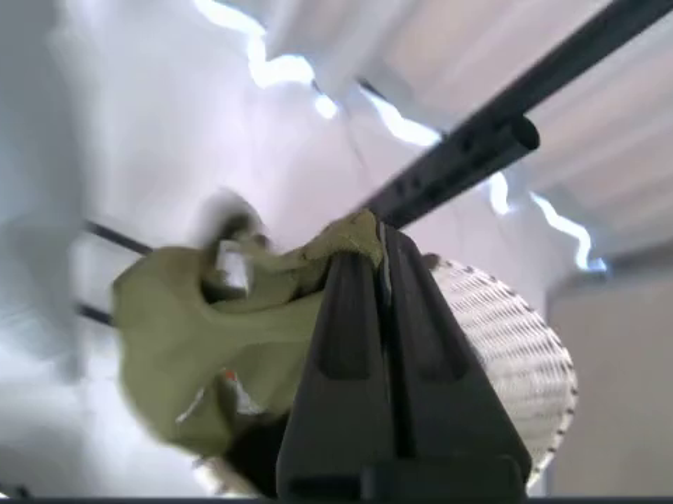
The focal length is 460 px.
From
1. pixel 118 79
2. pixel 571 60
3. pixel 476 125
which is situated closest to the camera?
pixel 571 60

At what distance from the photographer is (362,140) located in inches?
45.90

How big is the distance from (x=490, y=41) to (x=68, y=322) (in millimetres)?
976

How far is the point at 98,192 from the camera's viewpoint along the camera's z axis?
0.845 meters

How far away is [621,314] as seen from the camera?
1158mm

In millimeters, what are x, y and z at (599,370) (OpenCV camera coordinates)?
(663, 299, 1135)

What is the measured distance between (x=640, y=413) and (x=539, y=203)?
1.958 ft

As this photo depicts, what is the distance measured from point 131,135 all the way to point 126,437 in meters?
0.573

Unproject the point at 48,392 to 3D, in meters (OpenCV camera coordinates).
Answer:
(-0.467, 0.229, 0.723)

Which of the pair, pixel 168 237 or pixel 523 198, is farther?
pixel 523 198

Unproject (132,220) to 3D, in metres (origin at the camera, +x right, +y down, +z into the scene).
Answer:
(-0.387, -0.060, 0.855)

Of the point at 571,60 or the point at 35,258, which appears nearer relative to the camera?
the point at 571,60

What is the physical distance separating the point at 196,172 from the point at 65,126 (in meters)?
0.254

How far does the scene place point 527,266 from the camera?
4.262 ft

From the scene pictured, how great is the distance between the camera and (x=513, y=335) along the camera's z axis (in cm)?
69.8

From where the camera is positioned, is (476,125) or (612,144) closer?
(476,125)

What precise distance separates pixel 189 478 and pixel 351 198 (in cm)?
68.0

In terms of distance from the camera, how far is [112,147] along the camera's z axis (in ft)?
2.889

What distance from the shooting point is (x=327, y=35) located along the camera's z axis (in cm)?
100.1

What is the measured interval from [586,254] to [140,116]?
1296 mm

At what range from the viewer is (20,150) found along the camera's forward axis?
80.4cm

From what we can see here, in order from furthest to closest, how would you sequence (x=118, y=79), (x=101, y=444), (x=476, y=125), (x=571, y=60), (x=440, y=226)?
(x=440, y=226) > (x=118, y=79) > (x=101, y=444) > (x=476, y=125) > (x=571, y=60)

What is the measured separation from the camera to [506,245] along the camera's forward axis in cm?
128.9
